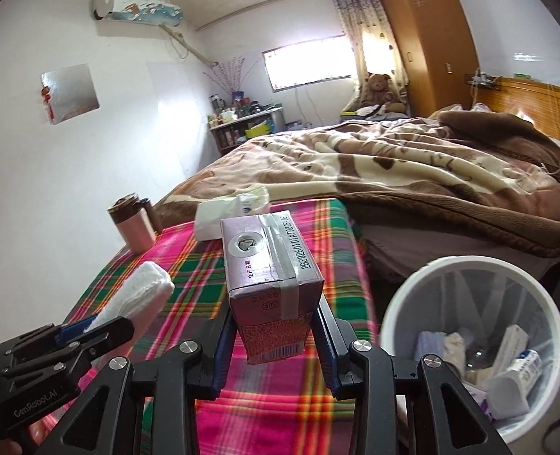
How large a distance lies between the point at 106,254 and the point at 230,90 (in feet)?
7.409

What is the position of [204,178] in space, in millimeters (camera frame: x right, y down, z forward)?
(-318, -211, 980)

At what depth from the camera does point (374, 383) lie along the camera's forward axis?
0.056 m

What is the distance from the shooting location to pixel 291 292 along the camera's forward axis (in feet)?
0.282

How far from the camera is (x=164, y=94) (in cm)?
172.4

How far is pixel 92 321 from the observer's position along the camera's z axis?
0.133 meters

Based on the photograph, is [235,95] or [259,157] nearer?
[259,157]

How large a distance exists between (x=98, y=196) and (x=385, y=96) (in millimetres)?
2632

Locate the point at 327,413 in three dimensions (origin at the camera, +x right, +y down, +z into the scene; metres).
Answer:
(0.041, 0.151, 0.152)

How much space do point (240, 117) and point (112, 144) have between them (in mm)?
1402

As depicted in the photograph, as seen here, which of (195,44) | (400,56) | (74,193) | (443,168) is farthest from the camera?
(195,44)

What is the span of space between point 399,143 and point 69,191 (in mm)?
1665

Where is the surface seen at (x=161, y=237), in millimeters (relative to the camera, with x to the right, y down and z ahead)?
(-297, 23, 557)

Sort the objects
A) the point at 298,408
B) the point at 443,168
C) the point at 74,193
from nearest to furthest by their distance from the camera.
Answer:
the point at 298,408, the point at 443,168, the point at 74,193

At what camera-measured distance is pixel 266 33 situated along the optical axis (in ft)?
6.848

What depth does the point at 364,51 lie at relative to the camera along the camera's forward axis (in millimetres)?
1897

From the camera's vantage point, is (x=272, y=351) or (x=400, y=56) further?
(x=400, y=56)

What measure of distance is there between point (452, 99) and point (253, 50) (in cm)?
212.3

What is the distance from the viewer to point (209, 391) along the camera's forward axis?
0.061 metres

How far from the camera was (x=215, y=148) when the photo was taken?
2.495 metres

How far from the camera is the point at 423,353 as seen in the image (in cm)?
22.4

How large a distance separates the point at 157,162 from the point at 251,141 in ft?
2.552

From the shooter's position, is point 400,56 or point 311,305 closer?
point 311,305
